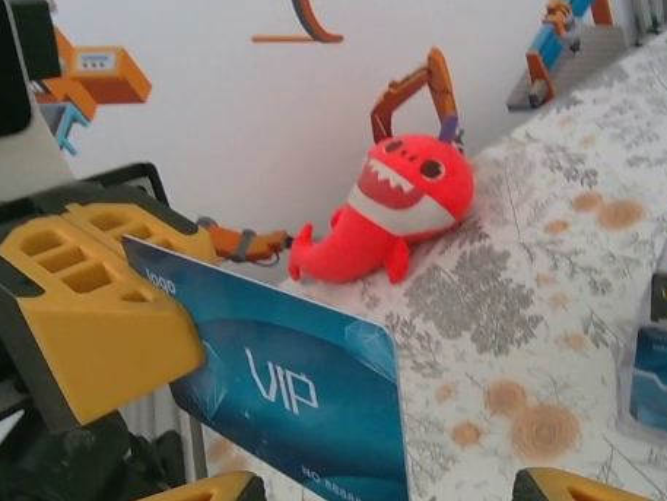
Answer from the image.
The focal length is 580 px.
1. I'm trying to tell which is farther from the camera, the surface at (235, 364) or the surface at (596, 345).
surface at (596, 345)
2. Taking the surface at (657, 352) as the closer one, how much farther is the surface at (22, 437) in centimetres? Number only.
8.0
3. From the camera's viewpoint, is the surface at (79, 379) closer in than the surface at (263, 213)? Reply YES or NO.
YES
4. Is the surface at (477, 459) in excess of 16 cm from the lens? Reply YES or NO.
YES
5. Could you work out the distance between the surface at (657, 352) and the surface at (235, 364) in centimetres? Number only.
28.5
